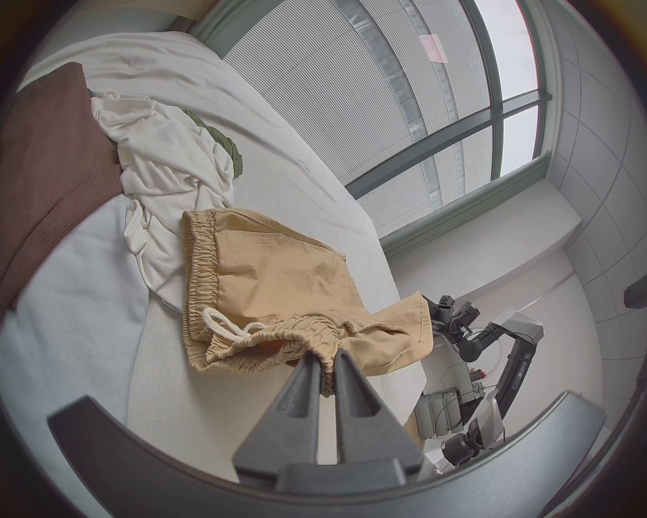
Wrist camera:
**how far is the spot at column 384, row 131 from the spot at column 310, row 303 in real life
Answer in inches.**
54.8

**does the spot at column 384, row 131 sit closer to the lens than the spot at column 247, row 198 does
True or false?**
False

**As seen in the photo, which lies farther from the camera: the spot at column 439, row 377 or the spot at column 451, row 188?**
spot at column 439, row 377

